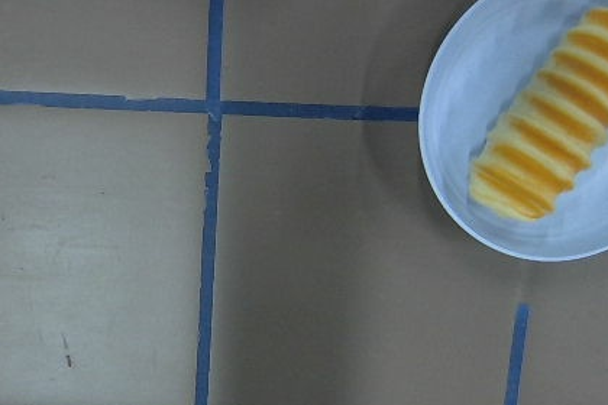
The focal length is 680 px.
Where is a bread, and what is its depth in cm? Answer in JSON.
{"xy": [562, 113], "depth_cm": 45.7}
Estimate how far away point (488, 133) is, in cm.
49.1
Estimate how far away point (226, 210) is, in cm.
50.0
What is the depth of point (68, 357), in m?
0.523
